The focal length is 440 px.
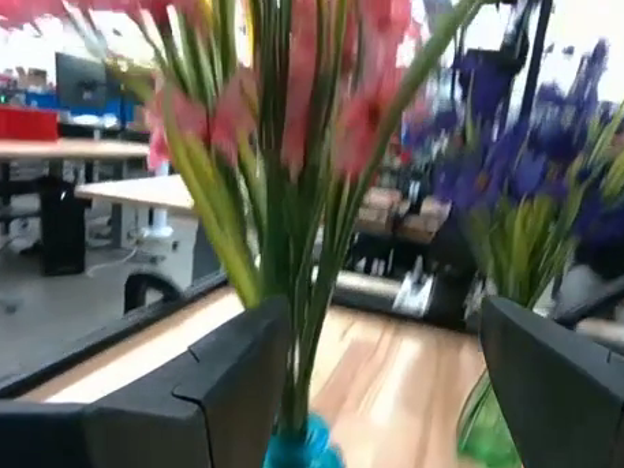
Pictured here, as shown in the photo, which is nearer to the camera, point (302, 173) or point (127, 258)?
point (302, 173)

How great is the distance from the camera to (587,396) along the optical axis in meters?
0.06

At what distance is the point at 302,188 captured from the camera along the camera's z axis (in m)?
0.15

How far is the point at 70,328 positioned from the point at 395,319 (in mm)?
2227

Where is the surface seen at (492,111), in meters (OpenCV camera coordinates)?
(0.140, -0.095, 0.332)

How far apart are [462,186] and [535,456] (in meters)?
0.28

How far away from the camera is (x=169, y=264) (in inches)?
137.36

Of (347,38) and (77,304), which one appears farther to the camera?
(77,304)

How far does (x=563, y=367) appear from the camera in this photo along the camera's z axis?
6.9 cm

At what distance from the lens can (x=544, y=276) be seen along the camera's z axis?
328 millimetres

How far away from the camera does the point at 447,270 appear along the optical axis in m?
0.65

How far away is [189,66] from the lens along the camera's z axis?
0.453 ft

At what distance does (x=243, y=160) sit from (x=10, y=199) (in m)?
3.92

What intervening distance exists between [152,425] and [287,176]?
0.11 meters

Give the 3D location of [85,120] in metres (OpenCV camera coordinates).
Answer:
(-1.967, -0.988, 4.035)

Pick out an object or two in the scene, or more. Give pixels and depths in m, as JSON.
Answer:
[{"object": "pink stems", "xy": [279, 197], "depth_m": 0.153}]

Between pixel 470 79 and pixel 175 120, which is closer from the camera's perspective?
pixel 175 120

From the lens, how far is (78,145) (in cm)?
316.7
